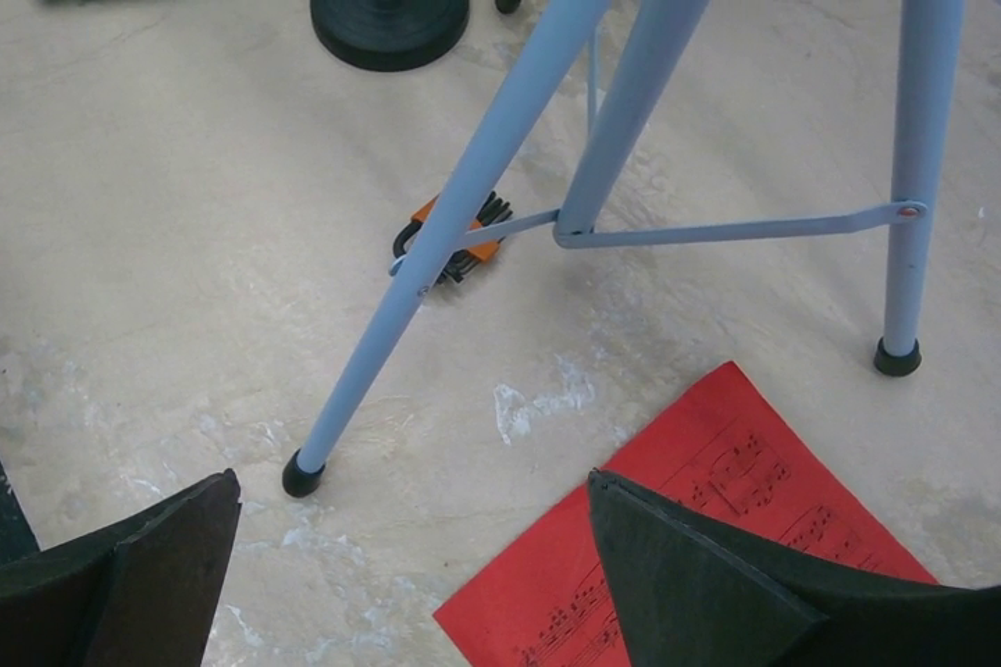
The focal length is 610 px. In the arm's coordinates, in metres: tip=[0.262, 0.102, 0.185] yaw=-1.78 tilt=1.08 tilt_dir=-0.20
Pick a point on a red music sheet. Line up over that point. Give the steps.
Red music sheet: pixel (720, 455)
Spot straight below the gripper: (420, 526)
Gap right in the image ~ 0.160 m
Gap up in the image ~ 0.034 m
Image right, in the arm's axes = (cos(yaw), sin(yaw)) = (cos(-1.78), sin(-1.78)) = (-0.208, -0.978)
Image up, in the arm's axes = (-sin(yaw), cos(yaw)) = (0.978, -0.208)
Move = gap right * image right + gap up * image up = 0.160 * (-0.208, -0.978) + 0.034 * (0.978, -0.208) = (0.000, -0.164) m
Goal = tip + move = (0.262, 0.102) + (0.000, -0.164) = (0.262, -0.062) m
Distance to move = sqrt(0.000**2 + (-0.164)**2) = 0.164 m
Already lined up (within 0.02 m)? 0.164 >= 0.02, so no
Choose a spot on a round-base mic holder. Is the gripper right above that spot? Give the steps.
Round-base mic holder: pixel (384, 35)
Spot straight below the gripper: (420, 526)
Gap right in the image ~ -0.020 m
Gap up in the image ~ 0.307 m
Image right, in the arm's axes = (cos(yaw), sin(yaw)) = (cos(-1.78), sin(-1.78)) = (-0.208, -0.978)
Image up, in the arm's axes = (-sin(yaw), cos(yaw)) = (0.978, -0.208)
Move = gap right * image right + gap up * image up = -0.020 * (-0.208, -0.978) + 0.307 * (0.978, -0.208) = (0.304, -0.044) m
Goal = tip + move = (0.262, 0.102) + (0.304, -0.044) = (0.566, 0.058) m
Distance to move = sqrt(0.304**2 + (-0.044)**2) = 0.307 m
Lined up (within 0.02 m)? 0.307 >= 0.02, so no
